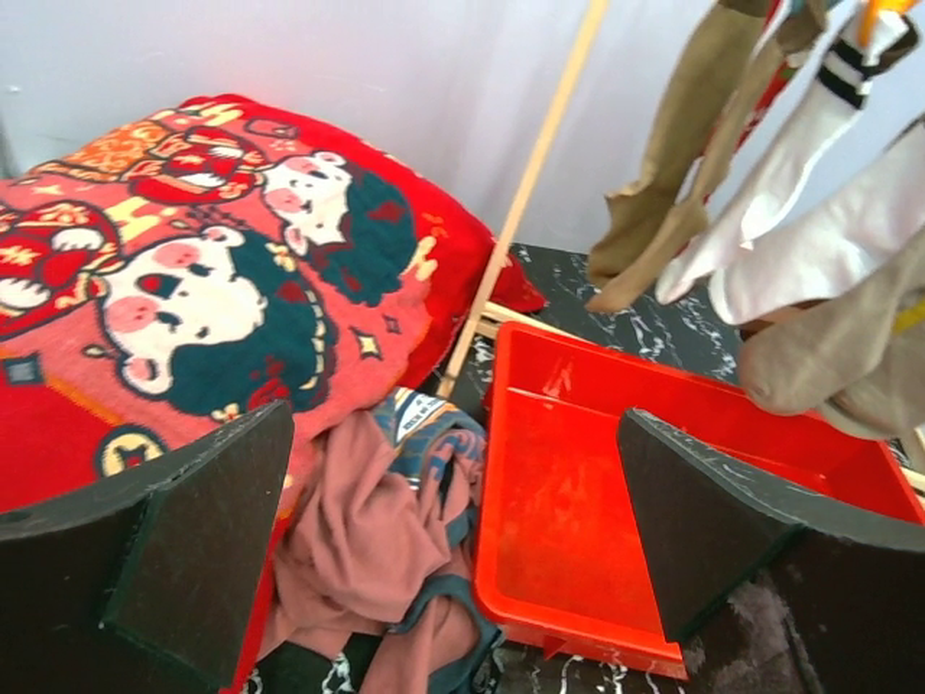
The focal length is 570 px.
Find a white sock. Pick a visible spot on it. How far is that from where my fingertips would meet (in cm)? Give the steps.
Where the fingertips would meet: pixel (457, 425), depth ≈ 14.9 cm
White sock: pixel (814, 259), depth ≈ 45.8 cm
Ahead = object depth − fingertip depth = 45.8 − 14.9 = 30.9 cm
Right of the fingertips ≈ 28.9 cm
Down from the fingertips ≈ -9.5 cm
Straight-line distance = √(ahead² + right² + down²) = √(30.9² + 28.9² + (-9.5)²) = 43.4 cm
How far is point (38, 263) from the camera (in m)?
0.323
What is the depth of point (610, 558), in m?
0.479
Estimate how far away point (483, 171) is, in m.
0.726
